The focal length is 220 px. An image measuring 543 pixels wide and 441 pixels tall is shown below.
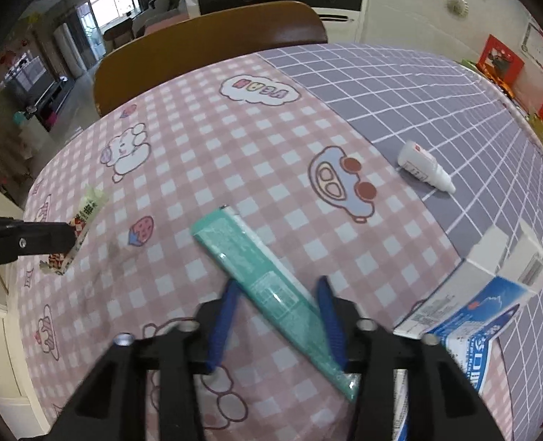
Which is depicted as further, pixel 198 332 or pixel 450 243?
pixel 450 243

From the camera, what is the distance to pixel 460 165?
16.5 centimetres

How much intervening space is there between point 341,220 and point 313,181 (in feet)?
0.117

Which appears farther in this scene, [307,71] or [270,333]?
[307,71]

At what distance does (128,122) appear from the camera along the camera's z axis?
0.207 metres

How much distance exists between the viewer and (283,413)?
3.54 inches

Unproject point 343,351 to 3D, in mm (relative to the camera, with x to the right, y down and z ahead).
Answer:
(26, 47, 66)

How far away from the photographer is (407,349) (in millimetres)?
62

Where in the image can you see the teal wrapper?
[273, 293]

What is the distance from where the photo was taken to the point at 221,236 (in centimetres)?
13.6

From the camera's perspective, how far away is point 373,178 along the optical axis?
156mm

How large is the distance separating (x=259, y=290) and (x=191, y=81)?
26.9 cm

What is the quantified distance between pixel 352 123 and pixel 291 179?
3.63 inches

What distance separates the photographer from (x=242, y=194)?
15.3cm

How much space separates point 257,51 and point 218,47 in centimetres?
7.0

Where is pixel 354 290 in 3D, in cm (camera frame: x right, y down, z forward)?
(5.0, 4.2, 12.1)

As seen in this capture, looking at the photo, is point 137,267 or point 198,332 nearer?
point 198,332

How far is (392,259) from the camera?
128 mm
